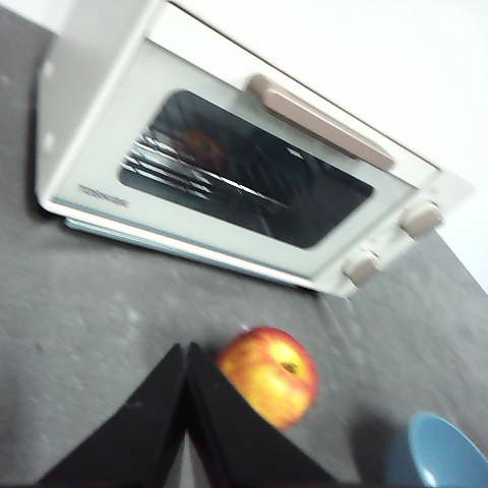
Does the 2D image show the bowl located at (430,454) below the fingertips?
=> yes
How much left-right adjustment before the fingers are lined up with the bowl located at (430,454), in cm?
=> 22.3 cm right
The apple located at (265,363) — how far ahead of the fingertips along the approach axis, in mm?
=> about 168 mm
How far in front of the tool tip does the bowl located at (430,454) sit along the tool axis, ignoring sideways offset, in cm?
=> about 22.6 cm
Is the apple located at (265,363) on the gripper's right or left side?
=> right
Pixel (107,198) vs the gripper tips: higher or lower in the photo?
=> higher
